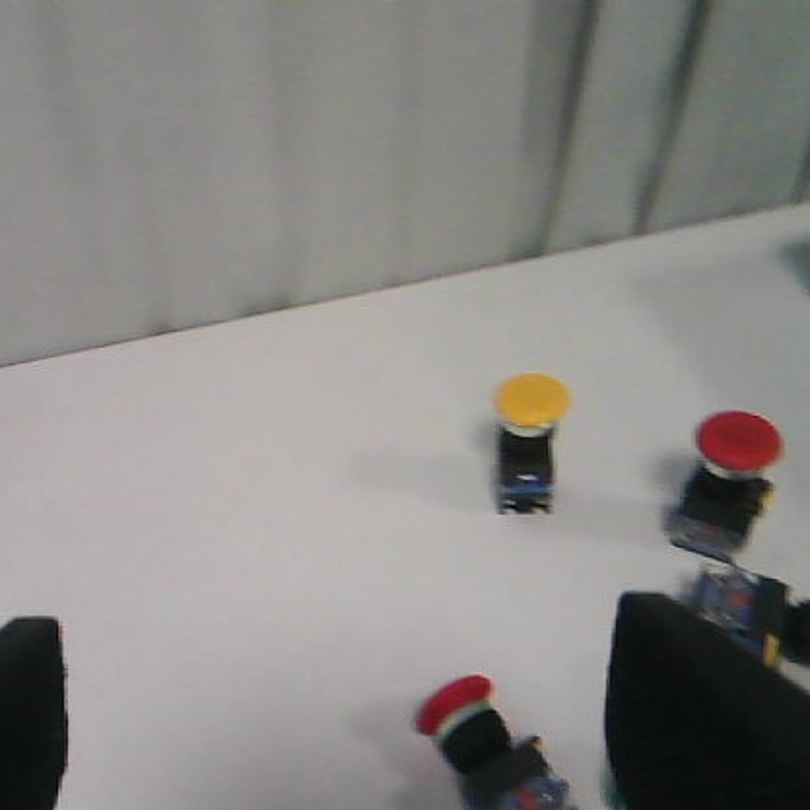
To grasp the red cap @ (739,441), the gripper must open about 3.8 centimeters.
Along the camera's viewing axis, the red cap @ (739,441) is 45.2 centimeters out.
